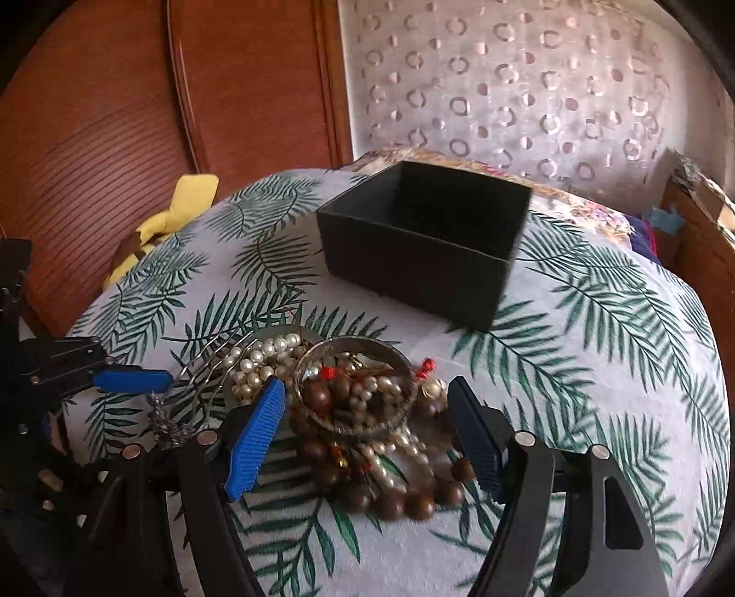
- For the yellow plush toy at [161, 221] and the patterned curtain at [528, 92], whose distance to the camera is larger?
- The patterned curtain.
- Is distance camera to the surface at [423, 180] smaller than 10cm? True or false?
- False.
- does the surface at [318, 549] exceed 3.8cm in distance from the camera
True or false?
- True.
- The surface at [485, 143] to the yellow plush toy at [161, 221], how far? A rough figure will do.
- 196cm.
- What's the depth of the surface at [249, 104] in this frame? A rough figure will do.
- 75cm.
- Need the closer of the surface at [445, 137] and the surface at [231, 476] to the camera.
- The surface at [231, 476].
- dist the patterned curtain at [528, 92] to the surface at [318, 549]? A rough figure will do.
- 213cm.
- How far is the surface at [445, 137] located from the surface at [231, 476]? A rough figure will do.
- 219cm.
